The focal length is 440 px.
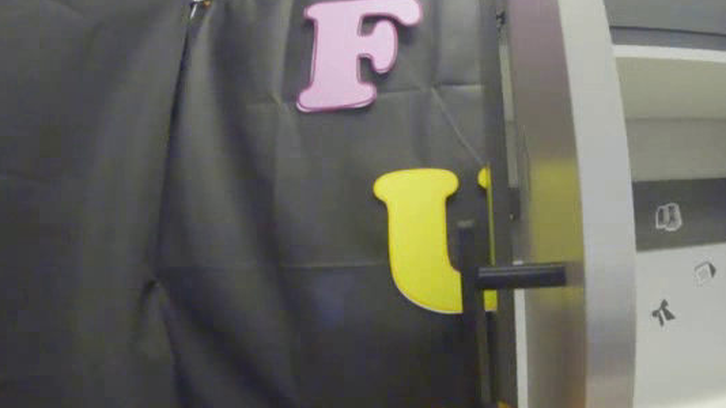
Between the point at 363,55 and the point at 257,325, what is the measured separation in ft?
2.545

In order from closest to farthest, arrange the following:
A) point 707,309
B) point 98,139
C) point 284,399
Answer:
point 707,309 < point 98,139 < point 284,399

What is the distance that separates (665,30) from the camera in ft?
1.927

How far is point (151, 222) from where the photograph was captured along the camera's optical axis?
1000 mm

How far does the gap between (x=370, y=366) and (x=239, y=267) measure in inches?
15.65

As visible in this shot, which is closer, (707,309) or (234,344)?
(707,309)

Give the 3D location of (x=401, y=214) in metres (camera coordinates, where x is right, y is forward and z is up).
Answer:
(0.084, 0.950, -0.026)

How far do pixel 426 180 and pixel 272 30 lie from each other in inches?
24.37

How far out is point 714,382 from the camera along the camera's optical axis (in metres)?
0.441

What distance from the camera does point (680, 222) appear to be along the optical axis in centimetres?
57.1

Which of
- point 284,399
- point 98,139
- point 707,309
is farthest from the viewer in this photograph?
point 284,399

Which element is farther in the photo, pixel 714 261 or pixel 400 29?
pixel 400 29

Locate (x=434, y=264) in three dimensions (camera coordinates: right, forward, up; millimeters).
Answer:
(152, 928, -150)

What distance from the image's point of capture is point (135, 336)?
85.5cm

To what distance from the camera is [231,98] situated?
1.059m

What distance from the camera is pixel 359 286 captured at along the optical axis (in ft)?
3.147

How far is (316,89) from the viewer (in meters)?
1.029

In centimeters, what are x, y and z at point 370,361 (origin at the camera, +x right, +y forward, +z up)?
(0.2, 94.1, -40.6)

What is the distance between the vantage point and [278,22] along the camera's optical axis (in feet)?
3.499

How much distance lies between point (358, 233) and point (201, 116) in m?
0.535

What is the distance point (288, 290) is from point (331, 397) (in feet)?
1.014

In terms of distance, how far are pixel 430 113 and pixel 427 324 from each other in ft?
1.775

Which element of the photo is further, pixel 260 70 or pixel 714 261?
pixel 260 70
